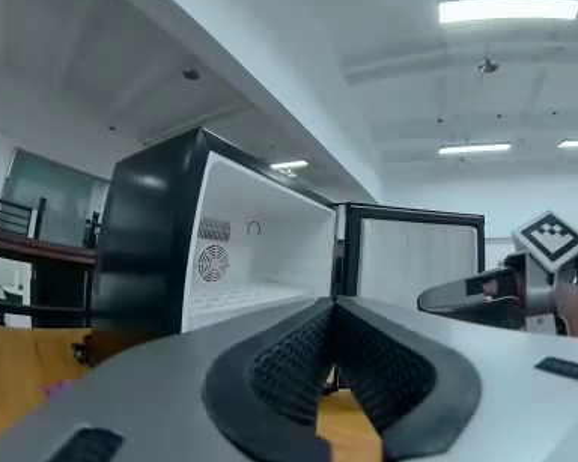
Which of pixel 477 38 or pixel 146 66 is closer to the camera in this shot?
pixel 477 38

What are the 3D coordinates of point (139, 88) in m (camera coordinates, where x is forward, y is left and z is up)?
(2.558, 2.160, 1.834)

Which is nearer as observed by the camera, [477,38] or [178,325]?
[178,325]

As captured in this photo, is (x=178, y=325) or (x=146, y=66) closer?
(x=178, y=325)

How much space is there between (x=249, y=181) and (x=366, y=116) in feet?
12.309

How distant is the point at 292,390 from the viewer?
0.087 metres

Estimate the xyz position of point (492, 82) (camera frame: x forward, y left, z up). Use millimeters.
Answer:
(1907, -2772, 1984)

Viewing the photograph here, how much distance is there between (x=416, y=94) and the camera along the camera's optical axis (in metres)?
2.585

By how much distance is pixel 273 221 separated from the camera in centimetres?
64.3

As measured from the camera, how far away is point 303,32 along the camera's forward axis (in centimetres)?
167.5

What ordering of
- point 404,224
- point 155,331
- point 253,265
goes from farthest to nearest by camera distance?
point 253,265, point 404,224, point 155,331

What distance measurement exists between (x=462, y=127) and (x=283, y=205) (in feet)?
14.258

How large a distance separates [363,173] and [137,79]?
140.89 inches

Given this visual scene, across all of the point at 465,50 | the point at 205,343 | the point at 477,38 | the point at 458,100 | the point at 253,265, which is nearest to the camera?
the point at 205,343

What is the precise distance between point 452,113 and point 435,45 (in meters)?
1.441

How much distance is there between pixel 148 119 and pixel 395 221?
14.062 feet

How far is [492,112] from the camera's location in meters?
2.449

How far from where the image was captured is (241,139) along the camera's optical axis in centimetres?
389.0

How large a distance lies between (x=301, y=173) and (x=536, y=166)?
526.2 centimetres

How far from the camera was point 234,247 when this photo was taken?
0.575 meters

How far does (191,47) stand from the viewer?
3.414 feet

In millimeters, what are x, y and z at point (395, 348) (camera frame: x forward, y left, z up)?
(72, -35, -42)

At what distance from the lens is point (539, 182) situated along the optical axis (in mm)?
2935
